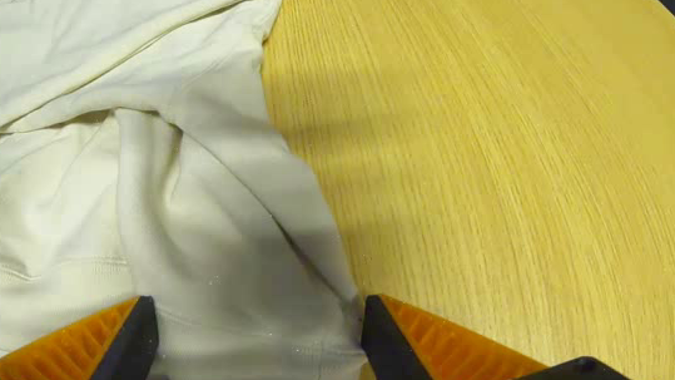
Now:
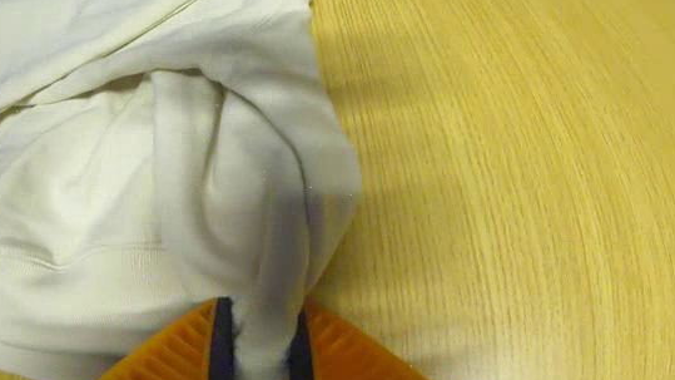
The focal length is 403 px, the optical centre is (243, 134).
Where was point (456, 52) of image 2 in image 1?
[398, 84]
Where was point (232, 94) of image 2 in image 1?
[184, 131]
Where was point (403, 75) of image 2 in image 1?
[346, 108]
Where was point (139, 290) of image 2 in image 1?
[101, 299]
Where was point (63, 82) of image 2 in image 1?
[38, 112]
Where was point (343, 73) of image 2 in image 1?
[290, 107]
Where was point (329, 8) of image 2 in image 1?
[282, 45]
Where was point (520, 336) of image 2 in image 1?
hidden
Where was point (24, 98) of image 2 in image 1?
[3, 126]
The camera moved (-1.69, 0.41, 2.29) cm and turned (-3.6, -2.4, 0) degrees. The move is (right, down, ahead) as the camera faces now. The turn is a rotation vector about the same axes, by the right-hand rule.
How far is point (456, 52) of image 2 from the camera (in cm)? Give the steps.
Same point in image 1: (398, 84)
Lens distortion: too large to triangulate
Depth by eye ≈ 20.4 cm
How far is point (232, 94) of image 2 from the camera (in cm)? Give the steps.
Same point in image 1: (184, 131)
Lens distortion: small
With the camera's turn undone = (184, 131) rotated by (3.6, 2.4, 0) degrees = (201, 106)
Disparity in x = 201 − 232 = -31 px
Pixels from centre = 201 − 243 = -42 px
Depth = (focal length × move right − pixels from centre × move ahead) ÷ disparity = (403 × (-1.69) − (-42) × 2.29) ÷ (-31) = (-681.07 − (-96.18)) ÷ (-31) = -584.89 ÷ (-31) = 18.9 cm
